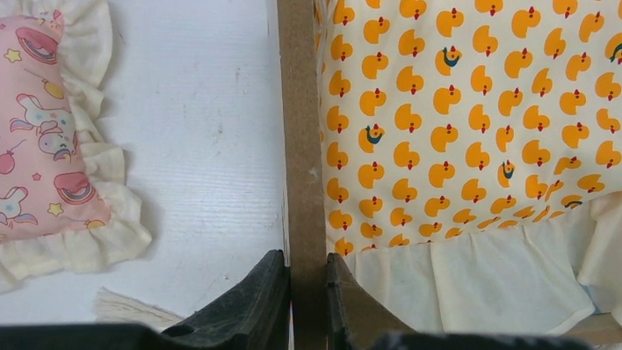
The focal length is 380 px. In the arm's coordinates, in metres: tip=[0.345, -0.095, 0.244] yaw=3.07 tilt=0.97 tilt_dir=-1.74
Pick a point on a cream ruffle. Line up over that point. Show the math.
Cream ruffle: at (80, 251)
Spot straight below the gripper: (307, 259)
Error right in the picture ≈ -0.178 m
Error up in the picture ≈ -0.002 m
Picture right, in the arm's axes = (cos(yaw), sin(yaw)) = (cos(3.07), sin(3.07)) = (-0.997, 0.072)
Picture up, in the arm's axes = (-sin(yaw), cos(yaw)) = (-0.072, -0.997)
Move = error right × picture right + error up × picture up = -0.178 × (-0.997, 0.072) + (-0.002) × (-0.072, -0.997) = (0.178, -0.011) m
Target = tip + move = (0.345, -0.095) + (0.178, -0.011) = (0.523, -0.106) m
Length of the move = √(0.178² + (-0.011)²) = 0.178 m
Lined up before the move (within 0.02 m)? 0.178 ≥ 0.02, so no
